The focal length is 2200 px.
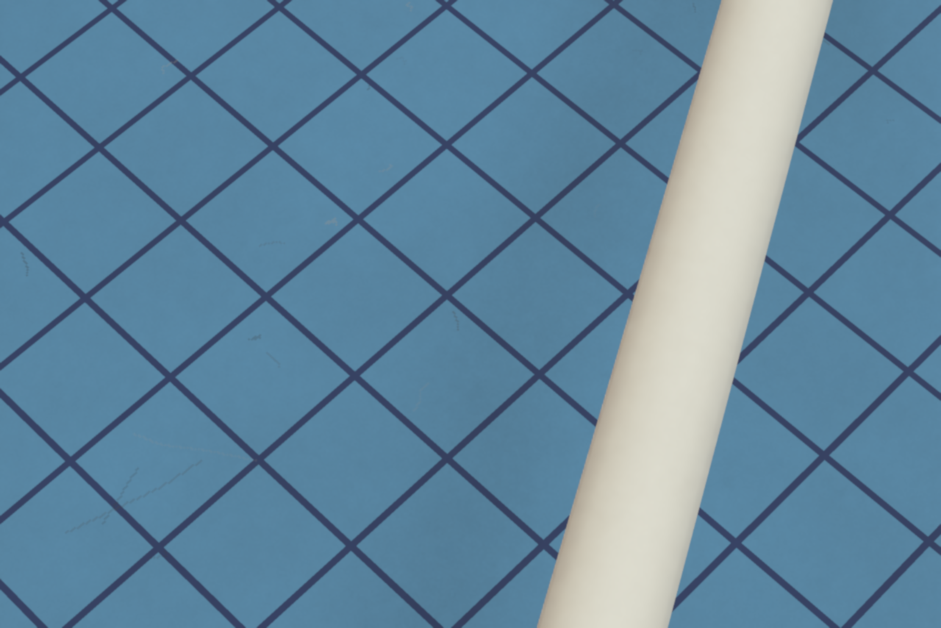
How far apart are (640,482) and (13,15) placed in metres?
0.363

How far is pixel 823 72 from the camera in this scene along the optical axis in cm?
61.1

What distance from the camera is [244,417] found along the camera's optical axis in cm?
55.9

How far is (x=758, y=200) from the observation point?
13.25 inches

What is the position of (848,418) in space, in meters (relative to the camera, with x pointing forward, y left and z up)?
(0.558, -0.096, -0.027)

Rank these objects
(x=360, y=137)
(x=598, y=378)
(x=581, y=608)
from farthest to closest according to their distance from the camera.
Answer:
1. (x=360, y=137)
2. (x=598, y=378)
3. (x=581, y=608)

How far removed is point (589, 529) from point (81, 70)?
1.123ft

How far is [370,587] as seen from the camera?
0.535m

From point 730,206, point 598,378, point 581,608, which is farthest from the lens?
point 598,378

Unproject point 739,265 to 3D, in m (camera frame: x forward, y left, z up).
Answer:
(0.331, -0.040, 0.007)

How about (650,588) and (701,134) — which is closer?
(650,588)

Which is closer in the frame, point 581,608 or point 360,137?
point 581,608

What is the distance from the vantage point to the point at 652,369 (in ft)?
1.051

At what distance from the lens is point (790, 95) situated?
0.347 metres

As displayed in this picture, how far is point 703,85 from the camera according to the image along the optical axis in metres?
0.350

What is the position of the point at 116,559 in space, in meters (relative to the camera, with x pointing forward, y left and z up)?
(0.539, 0.087, -0.060)

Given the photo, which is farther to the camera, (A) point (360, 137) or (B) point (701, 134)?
(A) point (360, 137)

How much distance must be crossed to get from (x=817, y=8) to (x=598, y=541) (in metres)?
0.102

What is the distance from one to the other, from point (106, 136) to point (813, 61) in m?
0.291

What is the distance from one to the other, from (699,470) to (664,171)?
11.24 inches

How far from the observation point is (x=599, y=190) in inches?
23.30

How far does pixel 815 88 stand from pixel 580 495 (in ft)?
1.037

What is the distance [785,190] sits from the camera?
0.592 metres
